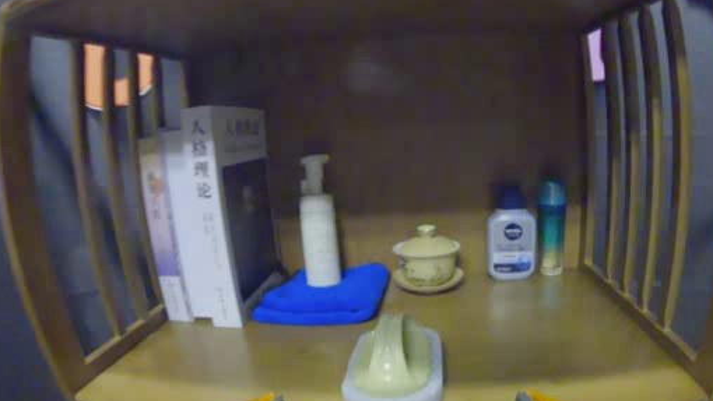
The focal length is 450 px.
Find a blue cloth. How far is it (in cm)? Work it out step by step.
Pixel: (297, 305)
Endpoints: (259, 304), (384, 291)
Size in the image = sqrt((384 - 259)^2 + (304 - 291)^2) = 126 px
Real size: about 14.4 cm
Depth = focal length * real size / size in the image = 450 * 14.4 / 126 = 51.4 cm
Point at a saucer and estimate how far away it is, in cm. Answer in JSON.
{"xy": [457, 277], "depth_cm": 55.4}
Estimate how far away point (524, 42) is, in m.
0.529
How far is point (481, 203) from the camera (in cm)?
58.6
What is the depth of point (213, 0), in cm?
32.9
